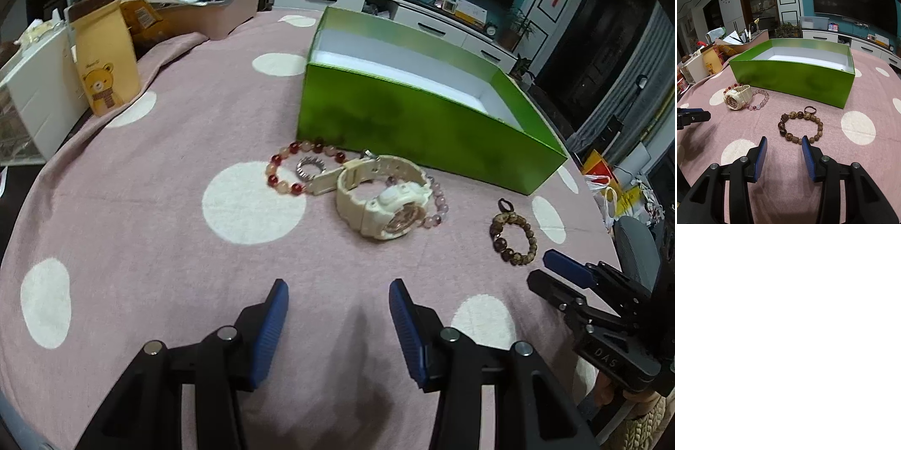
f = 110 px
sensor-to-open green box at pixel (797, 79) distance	176 millimeters.
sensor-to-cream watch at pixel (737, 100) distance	178 millimeters.
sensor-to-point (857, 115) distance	165 millimeters.
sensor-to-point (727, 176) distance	62 millimeters.
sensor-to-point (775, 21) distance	2693 millimeters.
